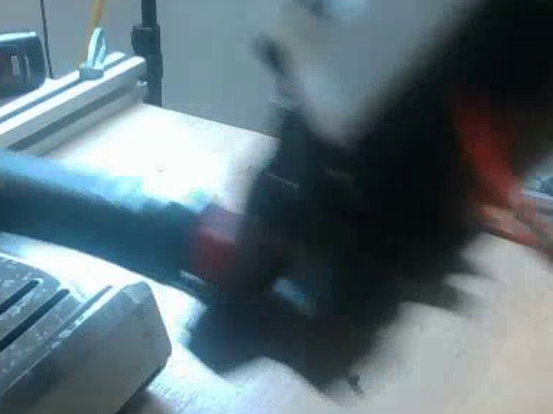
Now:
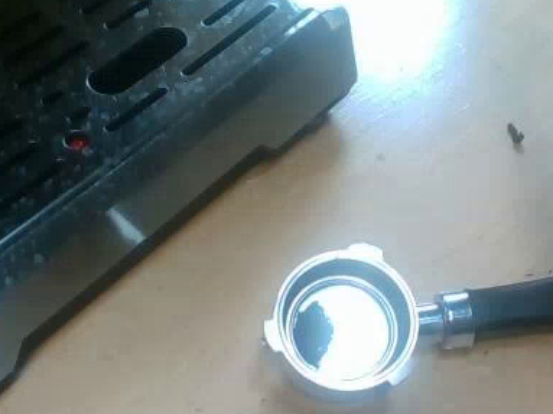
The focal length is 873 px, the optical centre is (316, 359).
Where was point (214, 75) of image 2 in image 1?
[6, 368]
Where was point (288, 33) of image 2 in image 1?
[87, 313]
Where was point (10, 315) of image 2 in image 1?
out of view
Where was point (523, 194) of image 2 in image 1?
out of view
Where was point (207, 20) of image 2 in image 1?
out of view
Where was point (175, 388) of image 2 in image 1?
out of view
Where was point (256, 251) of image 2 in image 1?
out of view
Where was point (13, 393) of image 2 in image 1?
out of view
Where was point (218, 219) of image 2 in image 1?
out of view
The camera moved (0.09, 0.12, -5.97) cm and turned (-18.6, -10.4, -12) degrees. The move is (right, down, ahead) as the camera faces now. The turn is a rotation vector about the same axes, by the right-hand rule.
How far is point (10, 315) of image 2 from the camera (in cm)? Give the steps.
Match in image 1: out of view, so can't triangulate
Depth by eye ≈ 34.7 cm
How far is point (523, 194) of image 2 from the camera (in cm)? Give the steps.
Match in image 1: out of view, so can't triangulate
Depth by eye ≈ 45.9 cm
